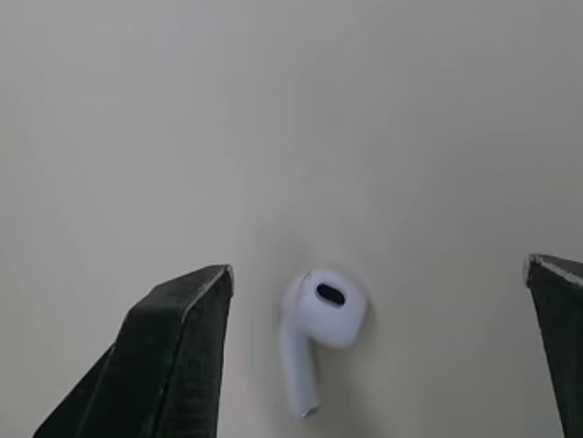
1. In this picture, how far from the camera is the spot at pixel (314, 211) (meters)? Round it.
0.14
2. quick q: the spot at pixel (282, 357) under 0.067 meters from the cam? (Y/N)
N
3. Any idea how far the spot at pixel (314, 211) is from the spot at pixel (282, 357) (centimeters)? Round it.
3
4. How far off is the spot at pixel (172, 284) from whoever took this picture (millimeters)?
92
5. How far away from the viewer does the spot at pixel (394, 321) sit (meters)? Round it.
0.14
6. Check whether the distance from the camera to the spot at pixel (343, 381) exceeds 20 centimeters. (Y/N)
N
